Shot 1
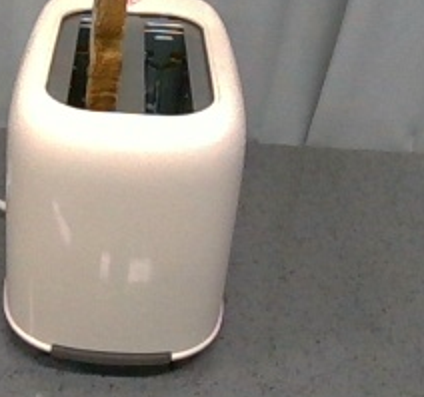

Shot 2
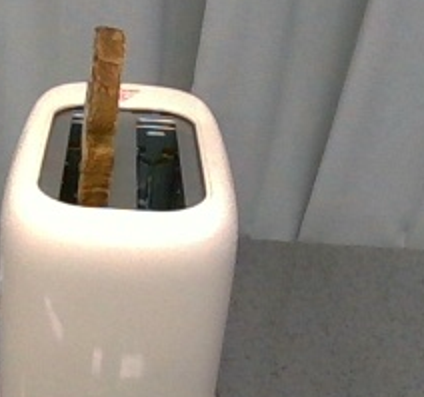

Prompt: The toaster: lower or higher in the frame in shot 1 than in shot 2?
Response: higher

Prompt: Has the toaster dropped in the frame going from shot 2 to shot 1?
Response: no

